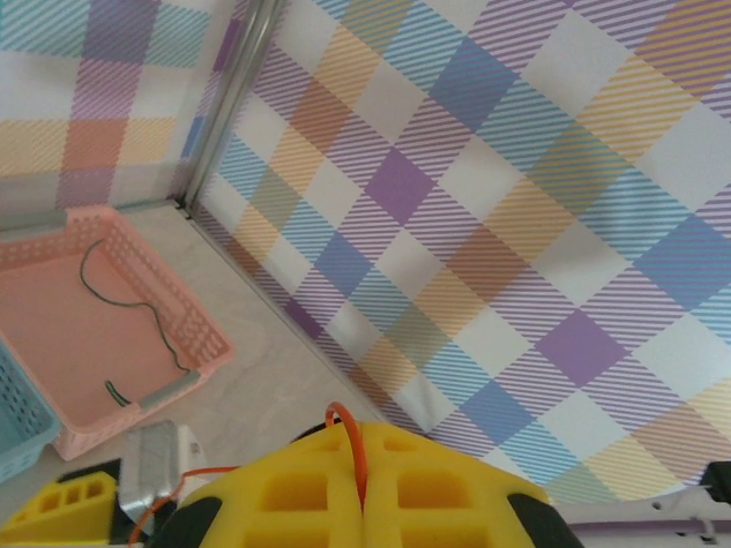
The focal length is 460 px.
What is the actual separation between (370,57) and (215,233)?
0.466 m

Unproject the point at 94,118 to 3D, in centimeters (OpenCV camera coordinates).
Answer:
(-37.9, -21.8, 62.2)

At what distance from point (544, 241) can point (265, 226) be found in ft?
1.607

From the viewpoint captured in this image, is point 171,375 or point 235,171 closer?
point 171,375

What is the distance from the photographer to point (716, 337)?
1.812 feet

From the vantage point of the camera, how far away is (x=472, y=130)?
61.7cm

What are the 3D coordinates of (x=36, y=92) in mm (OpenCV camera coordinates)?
(-398, -219, 537)

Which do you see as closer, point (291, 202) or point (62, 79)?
point (62, 79)

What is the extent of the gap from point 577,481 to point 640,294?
1.035 feet

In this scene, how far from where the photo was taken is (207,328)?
596 millimetres

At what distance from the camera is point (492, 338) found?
69.2cm

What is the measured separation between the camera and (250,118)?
79.0 cm

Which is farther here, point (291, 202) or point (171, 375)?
point (291, 202)

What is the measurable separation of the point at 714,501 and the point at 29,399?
22.56 inches

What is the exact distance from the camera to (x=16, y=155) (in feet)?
1.877

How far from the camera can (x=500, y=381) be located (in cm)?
70.6

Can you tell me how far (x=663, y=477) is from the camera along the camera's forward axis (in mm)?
632

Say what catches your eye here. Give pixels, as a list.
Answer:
- thin orange cable (359, 458)
- dark cable (143, 305)
